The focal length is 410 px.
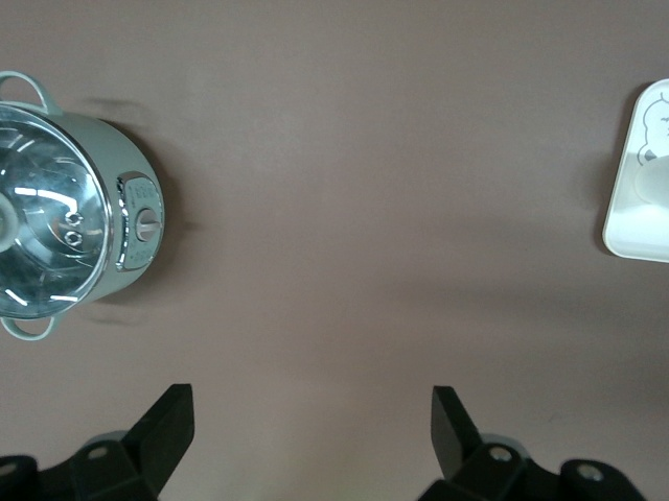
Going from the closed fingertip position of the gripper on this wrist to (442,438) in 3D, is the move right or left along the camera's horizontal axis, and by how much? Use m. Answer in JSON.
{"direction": "right", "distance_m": 0.046}

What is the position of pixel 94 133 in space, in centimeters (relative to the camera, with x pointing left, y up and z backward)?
(28.5, 14.3, -47.0)

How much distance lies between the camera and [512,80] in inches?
19.77

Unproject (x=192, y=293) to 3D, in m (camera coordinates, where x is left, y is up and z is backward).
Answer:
(0.212, -0.057, -0.592)

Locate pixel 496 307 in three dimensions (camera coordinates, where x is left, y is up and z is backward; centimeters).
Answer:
(-21.9, -7.3, -56.0)

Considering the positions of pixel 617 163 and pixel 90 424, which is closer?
pixel 617 163

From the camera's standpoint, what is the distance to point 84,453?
0.347 feet

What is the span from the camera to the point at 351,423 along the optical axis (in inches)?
24.15

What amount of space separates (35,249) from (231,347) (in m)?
0.287

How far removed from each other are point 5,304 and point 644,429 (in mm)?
868

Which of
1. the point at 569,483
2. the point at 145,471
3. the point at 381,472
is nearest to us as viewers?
the point at 569,483

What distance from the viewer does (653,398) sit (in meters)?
0.568

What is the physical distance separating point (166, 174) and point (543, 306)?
55.1 cm

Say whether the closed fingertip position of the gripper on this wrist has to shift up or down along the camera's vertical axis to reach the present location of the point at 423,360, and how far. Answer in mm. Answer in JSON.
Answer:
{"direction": "down", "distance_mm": 90}

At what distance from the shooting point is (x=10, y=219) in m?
0.422

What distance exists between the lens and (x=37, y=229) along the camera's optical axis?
20.18 inches

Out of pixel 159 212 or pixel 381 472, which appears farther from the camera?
pixel 381 472

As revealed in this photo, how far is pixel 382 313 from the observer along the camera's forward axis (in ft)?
1.887

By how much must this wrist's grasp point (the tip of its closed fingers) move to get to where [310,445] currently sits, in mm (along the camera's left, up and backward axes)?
(31, -233, -462)

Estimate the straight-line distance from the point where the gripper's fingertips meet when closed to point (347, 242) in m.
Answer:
0.403

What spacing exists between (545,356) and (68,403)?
737 millimetres

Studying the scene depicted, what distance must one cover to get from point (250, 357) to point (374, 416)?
8.16 inches

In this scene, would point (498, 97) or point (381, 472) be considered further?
point (381, 472)

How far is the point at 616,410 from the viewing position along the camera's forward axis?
0.576 meters

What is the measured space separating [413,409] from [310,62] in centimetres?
50.7

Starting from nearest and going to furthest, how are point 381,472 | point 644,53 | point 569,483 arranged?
point 569,483, point 644,53, point 381,472

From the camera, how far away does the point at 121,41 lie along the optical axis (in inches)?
20.84
